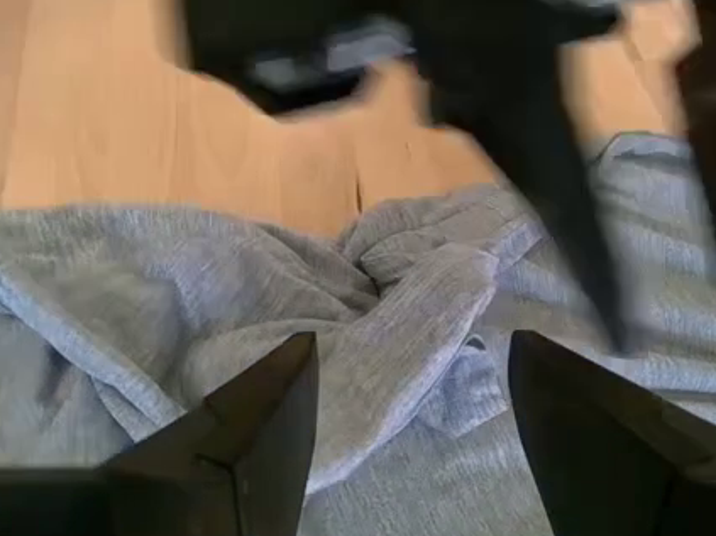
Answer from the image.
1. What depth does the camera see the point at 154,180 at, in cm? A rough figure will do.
I'd estimate 30 cm.
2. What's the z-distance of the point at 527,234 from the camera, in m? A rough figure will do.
It's 0.31 m away.
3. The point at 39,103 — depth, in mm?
Roughly 312 mm.
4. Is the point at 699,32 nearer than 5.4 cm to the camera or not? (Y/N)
N
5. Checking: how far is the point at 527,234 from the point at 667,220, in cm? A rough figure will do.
My estimate is 11 cm.
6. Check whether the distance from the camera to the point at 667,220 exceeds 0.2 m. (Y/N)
Y
